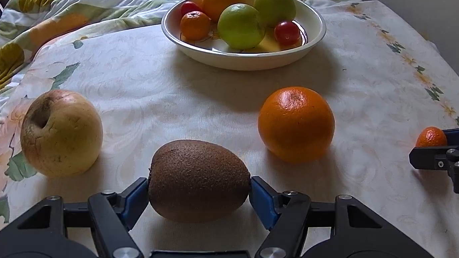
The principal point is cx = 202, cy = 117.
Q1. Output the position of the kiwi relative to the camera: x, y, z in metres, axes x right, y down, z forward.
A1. (0.000, 0.027, 0.121)

